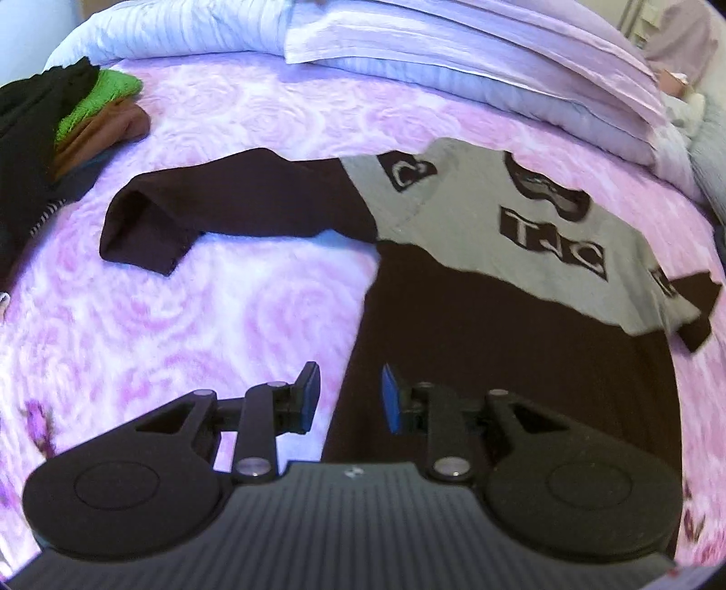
Find the grey printed chest panel. Give the pixel, then the depth in cm. Answer in JSON.
Answer: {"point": [499, 227], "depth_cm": 32.6}
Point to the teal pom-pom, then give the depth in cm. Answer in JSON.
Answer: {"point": null, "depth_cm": null}
what depth is the dark brown long-sleeved shirt at [499, 363] at
In cm, please. Answer in JSON.
Answer: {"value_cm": 23.7}
Kindly provide the distance between the spot at pixel [585, 121] and the spot at pixel [599, 281]. In cm, please. Answer in JSON.
Answer: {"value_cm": 37.7}
